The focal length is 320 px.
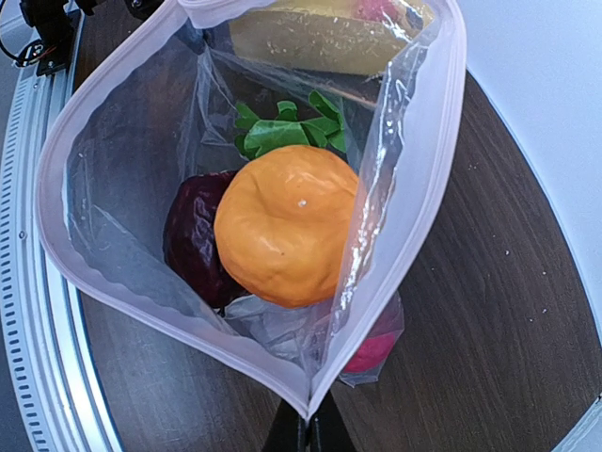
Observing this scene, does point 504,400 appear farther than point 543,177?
No

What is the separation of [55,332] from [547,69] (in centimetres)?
79.7

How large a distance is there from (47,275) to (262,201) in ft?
1.088

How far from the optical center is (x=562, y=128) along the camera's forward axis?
400 mm

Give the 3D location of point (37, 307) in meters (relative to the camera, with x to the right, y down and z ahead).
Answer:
(-0.313, 0.097, 0.271)

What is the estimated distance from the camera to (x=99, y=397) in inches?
10.03

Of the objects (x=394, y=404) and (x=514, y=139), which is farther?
(x=514, y=139)

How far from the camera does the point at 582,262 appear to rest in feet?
1.359

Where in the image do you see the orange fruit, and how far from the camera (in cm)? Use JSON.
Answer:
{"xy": [286, 226], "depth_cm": 12.5}

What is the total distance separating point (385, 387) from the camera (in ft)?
1.013

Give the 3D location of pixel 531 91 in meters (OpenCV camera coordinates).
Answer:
(0.400, -0.234, 0.432)

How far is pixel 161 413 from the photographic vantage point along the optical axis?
0.866 feet

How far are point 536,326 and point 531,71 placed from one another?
423 millimetres

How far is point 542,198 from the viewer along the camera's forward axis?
0.444 m

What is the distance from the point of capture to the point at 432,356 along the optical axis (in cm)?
32.8

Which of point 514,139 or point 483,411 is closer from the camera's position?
point 483,411

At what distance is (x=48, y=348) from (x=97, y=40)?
0.507 metres

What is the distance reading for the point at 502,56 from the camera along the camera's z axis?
0.459 m
